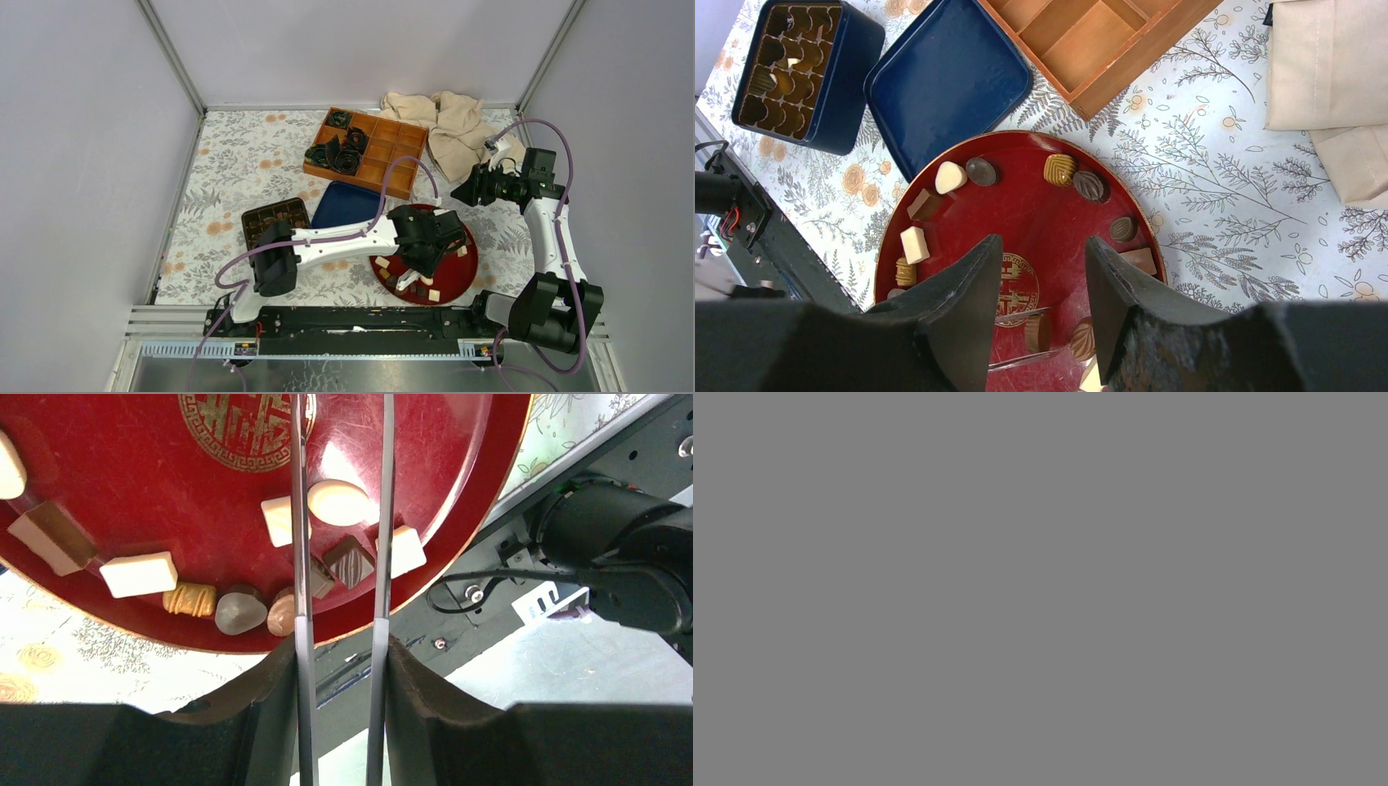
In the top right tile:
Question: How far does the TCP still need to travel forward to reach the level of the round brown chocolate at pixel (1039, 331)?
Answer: approx. 2.9 centimetres

